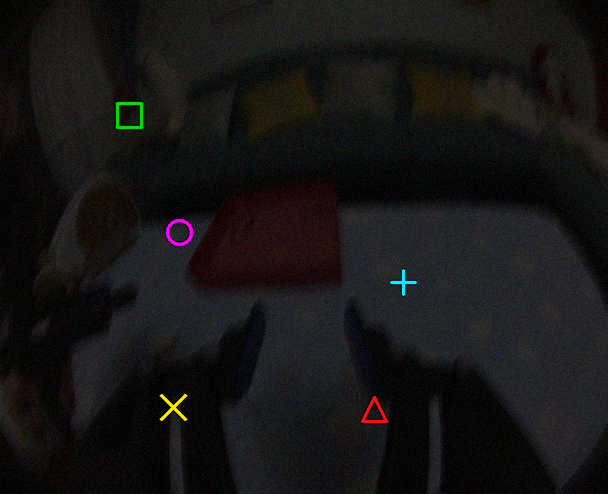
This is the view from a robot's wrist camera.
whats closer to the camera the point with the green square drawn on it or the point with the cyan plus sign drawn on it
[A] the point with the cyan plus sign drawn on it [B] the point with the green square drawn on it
[A]
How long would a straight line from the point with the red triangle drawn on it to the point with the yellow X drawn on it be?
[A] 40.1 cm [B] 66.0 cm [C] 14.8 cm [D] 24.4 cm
[D]
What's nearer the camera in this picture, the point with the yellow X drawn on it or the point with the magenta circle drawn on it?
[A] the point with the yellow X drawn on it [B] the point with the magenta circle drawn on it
[A]
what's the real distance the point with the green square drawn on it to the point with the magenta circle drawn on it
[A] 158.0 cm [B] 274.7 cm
[A]
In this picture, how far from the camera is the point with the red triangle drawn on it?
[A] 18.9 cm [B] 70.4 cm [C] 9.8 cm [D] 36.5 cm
[A]
